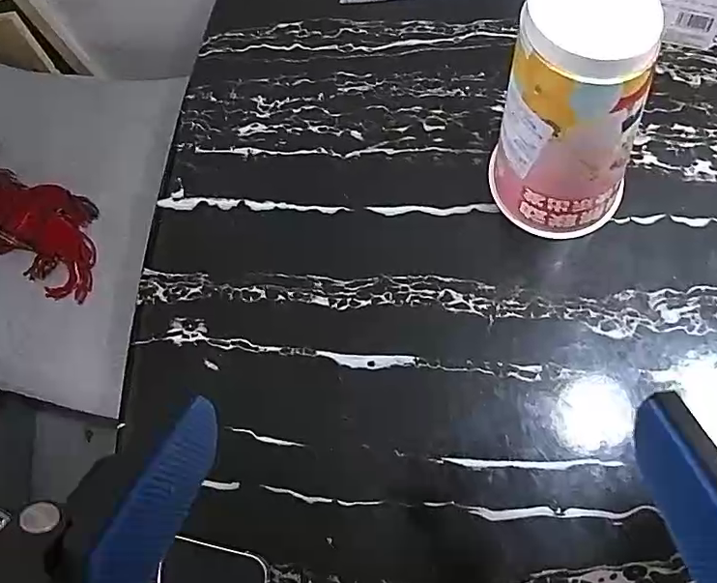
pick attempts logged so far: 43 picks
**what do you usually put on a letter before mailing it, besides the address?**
a postage stamp

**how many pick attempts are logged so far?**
43 picks are logged so far.

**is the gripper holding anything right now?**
no, it's empty

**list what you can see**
printed cup, dark veined tabletop, sheet with a red figure, blue gripper fingers

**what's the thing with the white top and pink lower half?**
It's an upside-down paper cup with a colorful printed design.

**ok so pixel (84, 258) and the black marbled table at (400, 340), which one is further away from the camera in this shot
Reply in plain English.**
Pixel (84, 258), by depth.

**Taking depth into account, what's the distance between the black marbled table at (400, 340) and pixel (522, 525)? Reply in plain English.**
It's about 5.2 in.

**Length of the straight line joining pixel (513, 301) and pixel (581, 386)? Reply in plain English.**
They're about 2.6 in apart.

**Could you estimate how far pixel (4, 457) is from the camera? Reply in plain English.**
It's about 41.7 in away.

